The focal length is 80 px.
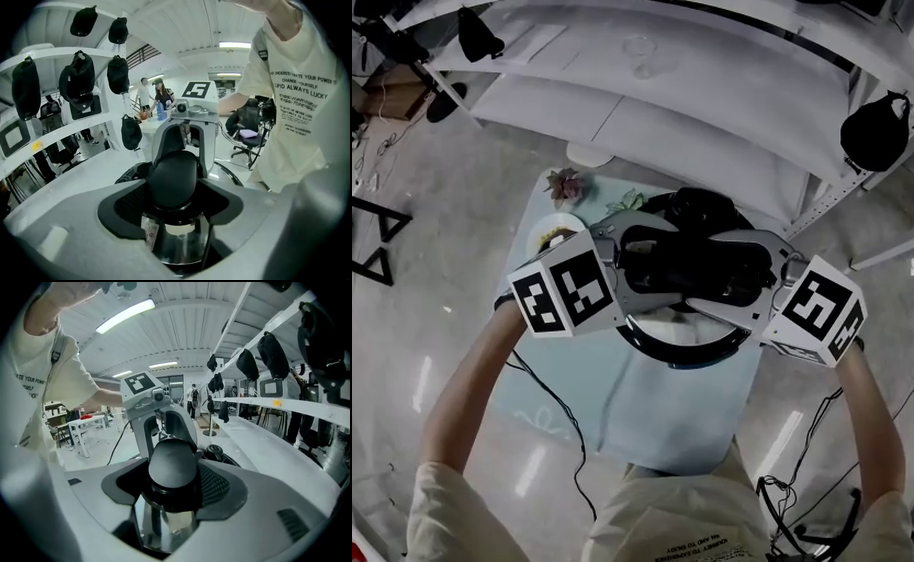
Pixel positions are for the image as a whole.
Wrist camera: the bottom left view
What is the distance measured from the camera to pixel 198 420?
357.3 cm

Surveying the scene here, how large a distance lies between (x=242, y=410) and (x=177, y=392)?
143.44 inches

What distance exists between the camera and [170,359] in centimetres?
312.1

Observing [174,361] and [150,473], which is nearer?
[150,473]

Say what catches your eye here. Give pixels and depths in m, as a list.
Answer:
- matching black handle [173,466]: 0.081 m

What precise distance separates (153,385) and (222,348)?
1.557m

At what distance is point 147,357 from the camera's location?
2880 mm

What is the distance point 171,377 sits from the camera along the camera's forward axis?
4.541 meters

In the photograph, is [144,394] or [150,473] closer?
[150,473]

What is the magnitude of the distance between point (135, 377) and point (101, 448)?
2412mm

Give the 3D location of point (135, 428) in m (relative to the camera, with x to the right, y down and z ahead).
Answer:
(-0.070, 0.017, 0.145)

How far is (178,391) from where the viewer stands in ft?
15.544

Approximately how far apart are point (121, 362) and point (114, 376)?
1.002m

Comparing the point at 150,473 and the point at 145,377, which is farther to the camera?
the point at 145,377

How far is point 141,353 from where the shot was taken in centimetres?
256.2

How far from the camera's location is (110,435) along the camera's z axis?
95.45 inches

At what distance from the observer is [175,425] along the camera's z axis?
0.618ft

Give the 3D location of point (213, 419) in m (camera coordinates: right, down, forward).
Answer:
(0.770, -0.008, 1.482)
